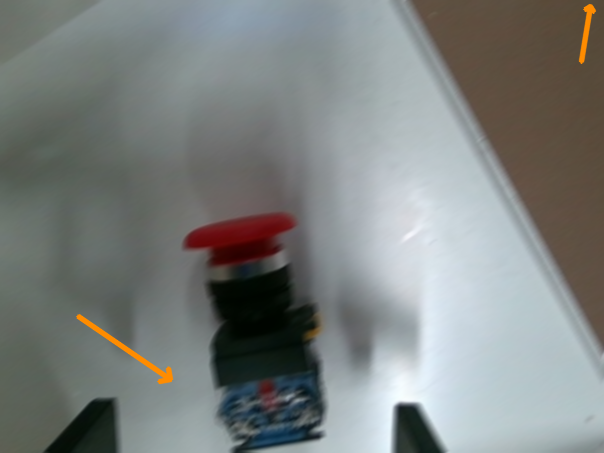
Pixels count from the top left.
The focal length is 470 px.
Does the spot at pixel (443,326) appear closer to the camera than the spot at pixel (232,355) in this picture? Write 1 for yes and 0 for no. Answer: 0
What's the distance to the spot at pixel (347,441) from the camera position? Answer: The camera is separated from the spot at pixel (347,441) by 18.8 centimetres.
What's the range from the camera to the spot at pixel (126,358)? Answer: The estimated depth of the spot at pixel (126,358) from the camera is 18.9 centimetres.
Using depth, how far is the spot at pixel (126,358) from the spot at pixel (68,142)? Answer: The distance of the spot at pixel (126,358) from the spot at pixel (68,142) is about 9.0 centimetres.
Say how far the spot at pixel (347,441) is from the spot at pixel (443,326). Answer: A string stretched from the spot at pixel (347,441) to the spot at pixel (443,326) would measure 6.1 centimetres.
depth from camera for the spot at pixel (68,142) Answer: Along the camera's viewing axis, the spot at pixel (68,142) is 18.6 centimetres out.
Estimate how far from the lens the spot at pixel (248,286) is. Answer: In this image, the depth of the spot at pixel (248,286) is roughly 15.4 centimetres.
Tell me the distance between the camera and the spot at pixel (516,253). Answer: In camera coordinates, the spot at pixel (516,253) has a depth of 18.3 centimetres.
